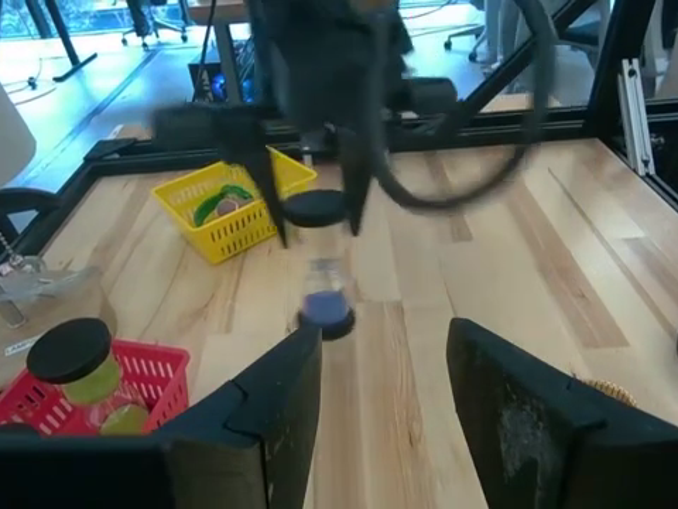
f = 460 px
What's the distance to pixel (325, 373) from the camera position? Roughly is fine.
365 millimetres
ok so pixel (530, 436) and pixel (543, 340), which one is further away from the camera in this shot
pixel (543, 340)
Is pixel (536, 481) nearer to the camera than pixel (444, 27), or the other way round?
pixel (536, 481)
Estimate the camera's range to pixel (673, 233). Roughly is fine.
464 millimetres
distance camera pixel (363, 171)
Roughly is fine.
294 millimetres
